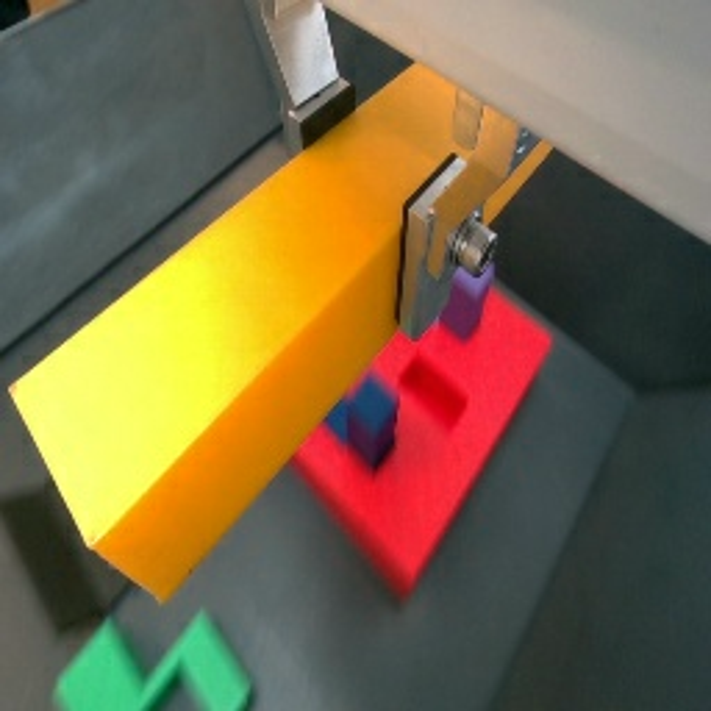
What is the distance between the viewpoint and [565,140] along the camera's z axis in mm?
64

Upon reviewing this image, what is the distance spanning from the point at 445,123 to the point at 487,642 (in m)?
0.336

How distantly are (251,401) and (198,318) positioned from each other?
2.1 centimetres

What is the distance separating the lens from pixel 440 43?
0.072 metres

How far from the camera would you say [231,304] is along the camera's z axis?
0.107 m

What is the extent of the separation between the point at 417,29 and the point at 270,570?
1.224 feet

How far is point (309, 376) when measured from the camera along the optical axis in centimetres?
11.8

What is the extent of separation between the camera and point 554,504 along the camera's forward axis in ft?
1.349

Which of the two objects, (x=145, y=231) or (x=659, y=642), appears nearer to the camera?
(x=659, y=642)

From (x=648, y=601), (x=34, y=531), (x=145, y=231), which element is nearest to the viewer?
(x=648, y=601)

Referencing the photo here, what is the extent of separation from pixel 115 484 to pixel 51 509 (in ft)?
1.314

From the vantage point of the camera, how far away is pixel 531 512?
40.8cm

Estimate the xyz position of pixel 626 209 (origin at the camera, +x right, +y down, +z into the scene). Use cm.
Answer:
(24.9, -9.8, 38.4)

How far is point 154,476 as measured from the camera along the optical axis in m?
0.087

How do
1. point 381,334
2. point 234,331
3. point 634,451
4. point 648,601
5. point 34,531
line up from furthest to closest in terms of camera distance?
1. point 634,451
2. point 34,531
3. point 648,601
4. point 381,334
5. point 234,331

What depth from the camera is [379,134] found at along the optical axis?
140 mm

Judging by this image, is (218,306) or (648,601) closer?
(218,306)

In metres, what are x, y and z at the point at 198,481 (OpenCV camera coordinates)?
(-0.034, 0.022, 0.099)

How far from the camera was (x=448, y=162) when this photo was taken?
125mm

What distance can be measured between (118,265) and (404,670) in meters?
0.472

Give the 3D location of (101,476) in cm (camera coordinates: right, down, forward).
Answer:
(-5.0, 1.8, 8.7)

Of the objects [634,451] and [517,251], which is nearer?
[634,451]
